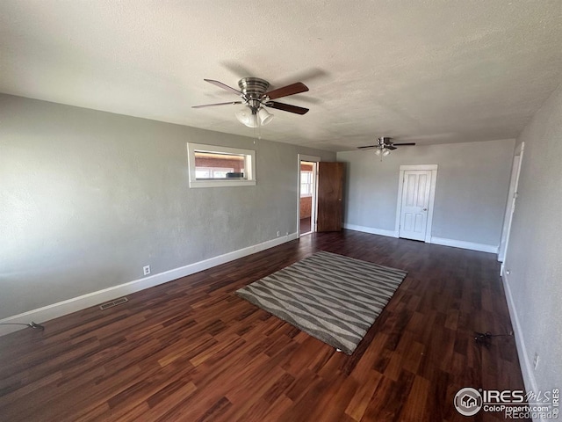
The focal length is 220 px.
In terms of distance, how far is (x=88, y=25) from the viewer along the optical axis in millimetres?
1154

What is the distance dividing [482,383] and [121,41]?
3.53 m

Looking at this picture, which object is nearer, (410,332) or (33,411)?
(33,411)

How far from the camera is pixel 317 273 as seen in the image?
3.71m

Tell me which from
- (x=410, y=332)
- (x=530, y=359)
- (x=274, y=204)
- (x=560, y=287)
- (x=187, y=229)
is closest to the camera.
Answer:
(x=560, y=287)

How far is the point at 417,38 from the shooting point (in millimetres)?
1245

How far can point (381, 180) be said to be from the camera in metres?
6.14

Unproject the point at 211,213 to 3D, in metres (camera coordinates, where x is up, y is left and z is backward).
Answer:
(-0.04, 1.24, -3.88)

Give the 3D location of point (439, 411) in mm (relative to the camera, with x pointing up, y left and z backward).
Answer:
(-1411, -1120, -1539)

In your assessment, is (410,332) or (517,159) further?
(517,159)

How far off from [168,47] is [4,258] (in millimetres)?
2724

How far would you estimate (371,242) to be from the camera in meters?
5.59

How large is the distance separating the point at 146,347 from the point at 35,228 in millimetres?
1774

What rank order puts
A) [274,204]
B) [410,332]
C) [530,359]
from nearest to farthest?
[530,359] < [410,332] < [274,204]

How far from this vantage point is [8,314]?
227 centimetres

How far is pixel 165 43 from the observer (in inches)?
51.8

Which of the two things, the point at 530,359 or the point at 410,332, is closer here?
the point at 530,359

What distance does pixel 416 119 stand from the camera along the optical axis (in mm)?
2955

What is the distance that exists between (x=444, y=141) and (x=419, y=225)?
2103 millimetres

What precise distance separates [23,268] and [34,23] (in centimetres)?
246

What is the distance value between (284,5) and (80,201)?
2995 millimetres

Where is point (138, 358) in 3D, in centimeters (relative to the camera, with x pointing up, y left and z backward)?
(-134, 130, -199)

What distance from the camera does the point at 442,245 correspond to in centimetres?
528
